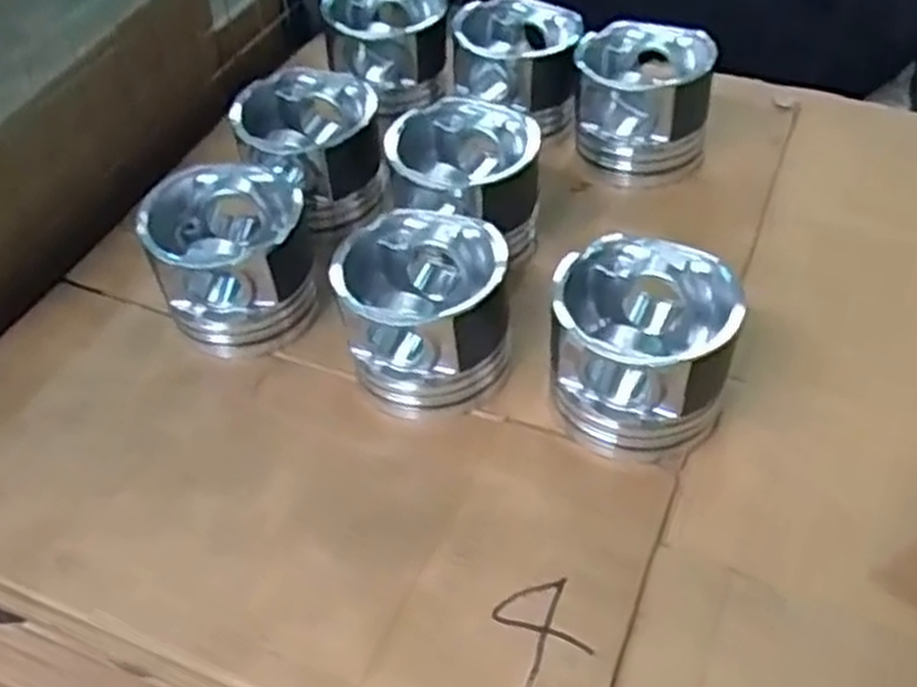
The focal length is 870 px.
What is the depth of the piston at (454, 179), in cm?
68.7
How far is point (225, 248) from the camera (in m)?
0.603
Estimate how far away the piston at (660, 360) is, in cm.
56.6
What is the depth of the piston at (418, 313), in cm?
60.5
